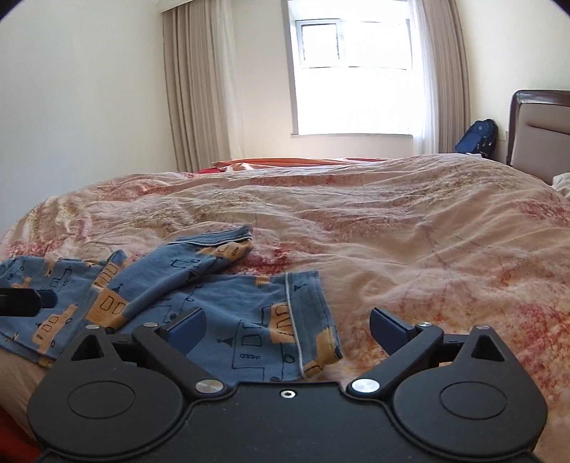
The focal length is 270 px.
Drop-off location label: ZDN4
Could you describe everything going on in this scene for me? A black two-fingered gripper reaches over a bed covered with a pinkish, floral-patterned spread, where a blue cloth with orange patches lies loosely folded. Behind the bed is a bright window with pale curtains on either side. A dark blue bag sits near the far edge, and part of a padded chair or headboard shows at the right.
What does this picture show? It shows a black gripper above a bed in a bright room, with a blue and orange patterned cloth lying on the bedspread.
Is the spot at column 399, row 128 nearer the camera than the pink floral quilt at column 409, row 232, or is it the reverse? The pink floral quilt at column 409, row 232
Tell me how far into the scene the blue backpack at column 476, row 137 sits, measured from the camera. Roughly 1.7 metres
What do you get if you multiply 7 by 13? 91
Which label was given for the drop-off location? ZDN4
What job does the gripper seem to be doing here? It seems to be handling or folding the blue cloth on the bed.
